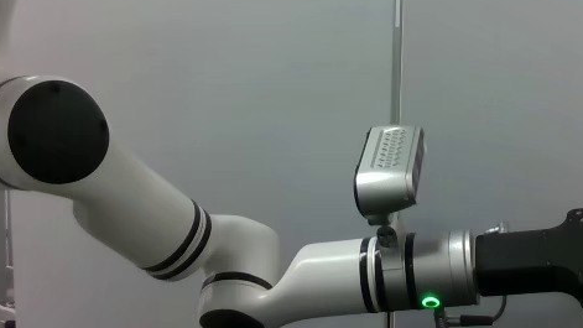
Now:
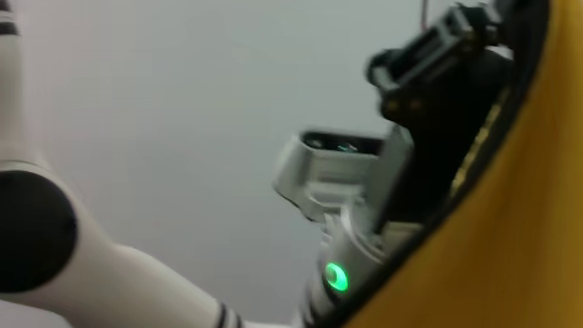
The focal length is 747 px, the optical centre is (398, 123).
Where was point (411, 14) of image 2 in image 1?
out of view
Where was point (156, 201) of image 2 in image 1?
[158, 81]
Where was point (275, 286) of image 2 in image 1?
[277, 152]
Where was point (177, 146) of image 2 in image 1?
[171, 29]
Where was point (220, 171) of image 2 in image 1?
[215, 50]
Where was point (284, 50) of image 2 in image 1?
out of view
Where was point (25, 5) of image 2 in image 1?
out of view
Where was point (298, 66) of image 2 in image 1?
out of view
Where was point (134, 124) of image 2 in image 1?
[127, 10]
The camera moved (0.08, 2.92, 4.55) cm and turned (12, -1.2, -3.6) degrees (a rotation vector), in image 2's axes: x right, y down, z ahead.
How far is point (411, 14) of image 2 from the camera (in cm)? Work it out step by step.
Same point in image 1: out of view, so can't triangulate
Depth by eye ≈ 70.9 cm
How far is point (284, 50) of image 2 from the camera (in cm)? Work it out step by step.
Same point in image 1: out of view, so can't triangulate
Depth by eye ≈ 70.4 cm
